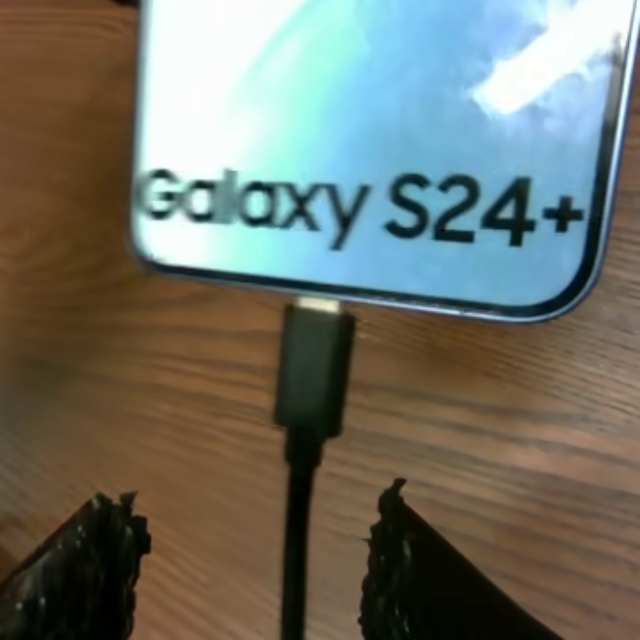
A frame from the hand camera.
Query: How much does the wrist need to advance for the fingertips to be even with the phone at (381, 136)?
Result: 0.013 meters
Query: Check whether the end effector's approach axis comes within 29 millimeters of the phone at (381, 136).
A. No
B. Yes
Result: A
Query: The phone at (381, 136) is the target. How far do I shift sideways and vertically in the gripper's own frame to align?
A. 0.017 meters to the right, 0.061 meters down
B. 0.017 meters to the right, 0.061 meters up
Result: B
